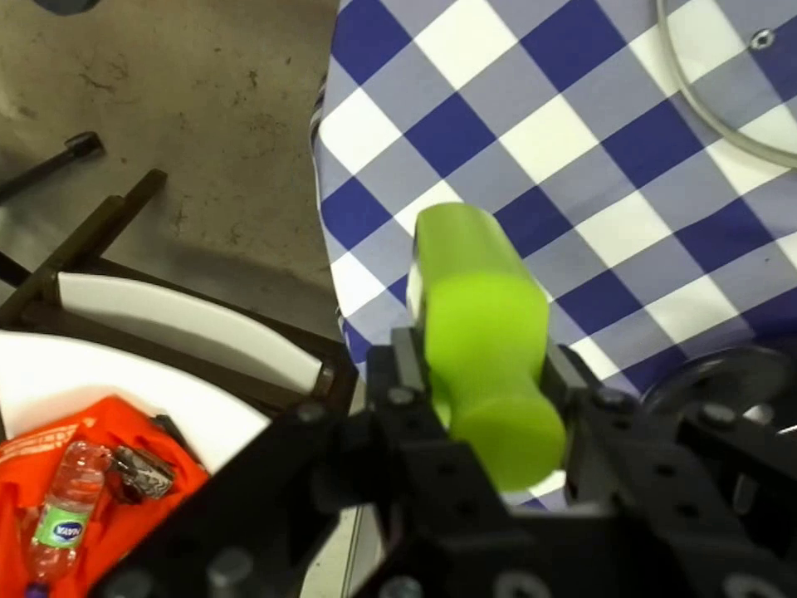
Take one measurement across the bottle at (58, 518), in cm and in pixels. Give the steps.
True size ~ 6.0 cm
Opposite edges: (42, 512), (84, 529)
Apparent size = sqrt((84 - 42)**2 + (529 - 512)**2) = 45 px
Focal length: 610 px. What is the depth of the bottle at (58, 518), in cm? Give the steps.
Distance from the camera = focal length * true size / apparent size = 610 * 6.0 / 45 = 81.3 cm
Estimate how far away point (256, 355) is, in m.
0.959
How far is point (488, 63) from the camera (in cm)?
36.2
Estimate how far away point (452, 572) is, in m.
0.078
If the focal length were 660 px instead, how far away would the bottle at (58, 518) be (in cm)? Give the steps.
Distance from the camera = focal length * true size / apparent size = 660 * 6.0 / 45 = 88.0 cm
